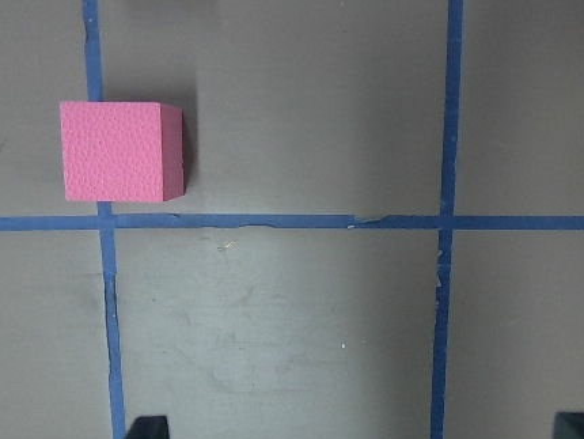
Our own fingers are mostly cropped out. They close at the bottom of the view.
<question>If I want the jaws centered on the pinkish-red block seen at [122, 151] vertically in the wrist view, how far up or down do I go?</question>
<answer>Up 2.4 inches.</answer>
<question>L/R offset to the pinkish-red block seen at [122, 151] from the tips?</question>
<answer>Left 5.2 inches.</answer>
<question>How far into the scene is the pinkish-red block seen at [122, 151], counting from the camera?</question>
<answer>About 14.9 inches.</answer>
